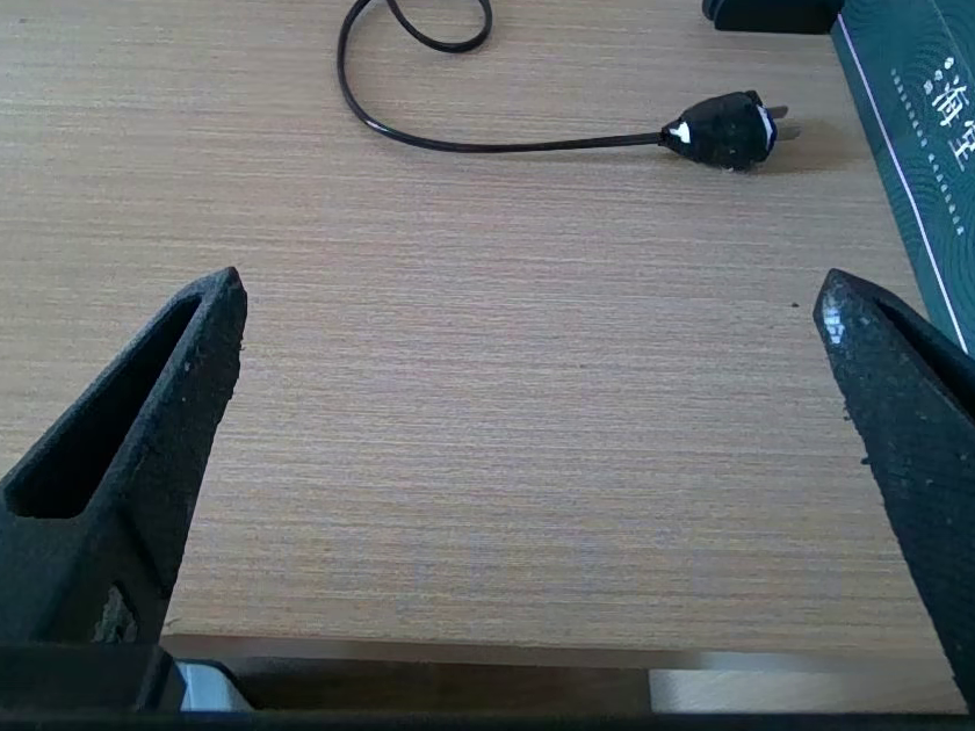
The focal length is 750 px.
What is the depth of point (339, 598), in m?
0.25
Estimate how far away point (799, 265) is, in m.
0.33
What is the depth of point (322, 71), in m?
0.37
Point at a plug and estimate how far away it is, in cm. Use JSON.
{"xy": [726, 131], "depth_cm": 34.5}
